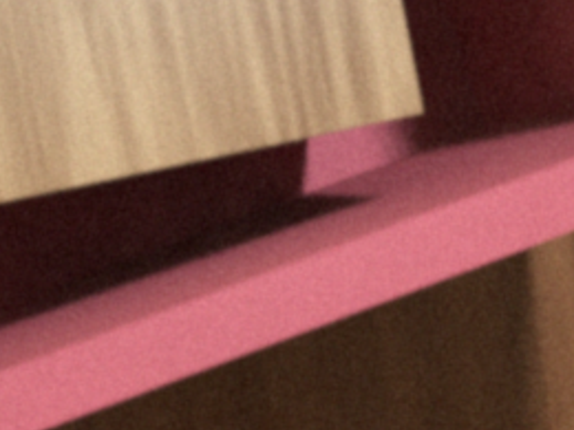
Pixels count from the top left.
Operator: how far behind the point at <199, 129>, depth-wise, is the point at <210, 406>? Answer in a sentence.
Robot: Taking the point at <199, 129> as the reference, the point at <210, 406> is farther away by 0.056 m.
Operator: Find the depth of the point at <82, 312>. Answer in a sentence.
Robot: The distance from the camera to the point at <82, 312> is 0.106 m.
Operator: The point at <352, 371> — depth? Answer in a sentence.
Robot: Along the camera's viewing axis, the point at <352, 371> is 0.158 m out.
